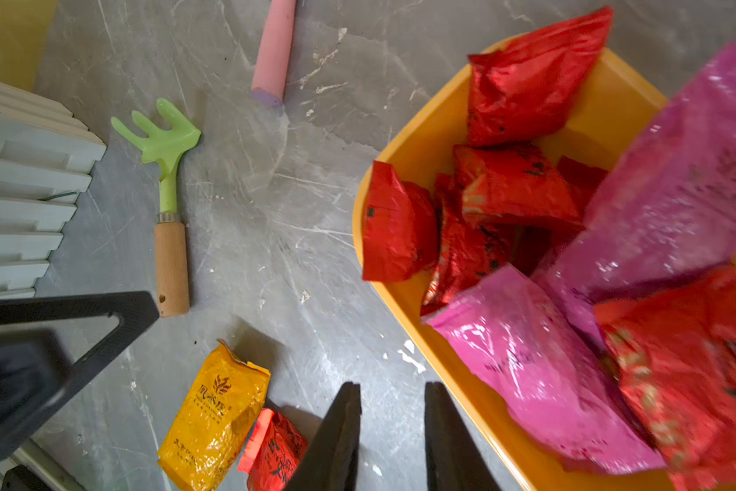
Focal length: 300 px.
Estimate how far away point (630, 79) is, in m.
0.143
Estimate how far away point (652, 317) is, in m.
0.129
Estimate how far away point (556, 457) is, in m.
0.179
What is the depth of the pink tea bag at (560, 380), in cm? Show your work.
True size ≈ 4.9 cm
Edges: (516, 420), (591, 353)
Size in pixels = sqrt((591 - 516)^2 + (420 - 353)^2) = 101 px
Distance from the camera = focal length * true size / size in pixels = 300 * 4.9 / 101 = 14.6 cm
